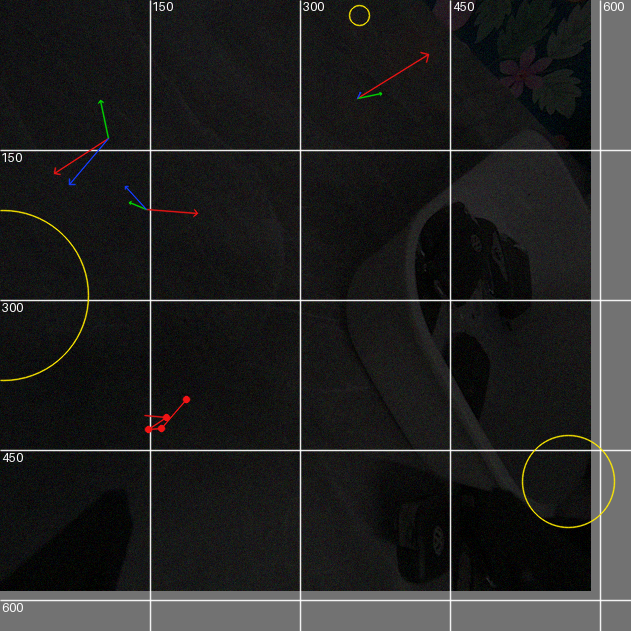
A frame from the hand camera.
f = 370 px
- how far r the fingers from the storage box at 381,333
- About 4.2in
